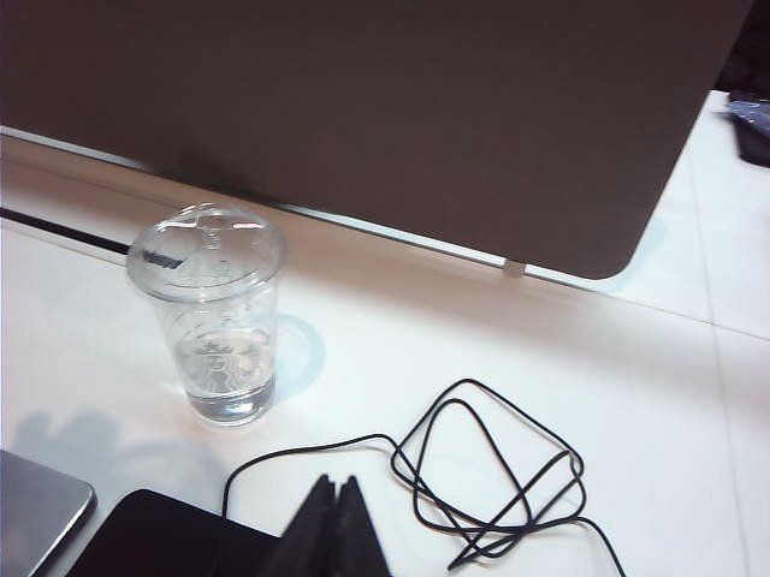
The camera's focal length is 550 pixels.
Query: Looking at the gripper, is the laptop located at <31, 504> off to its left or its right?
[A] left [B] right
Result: A
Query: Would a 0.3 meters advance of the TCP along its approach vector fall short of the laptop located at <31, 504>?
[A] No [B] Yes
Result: A
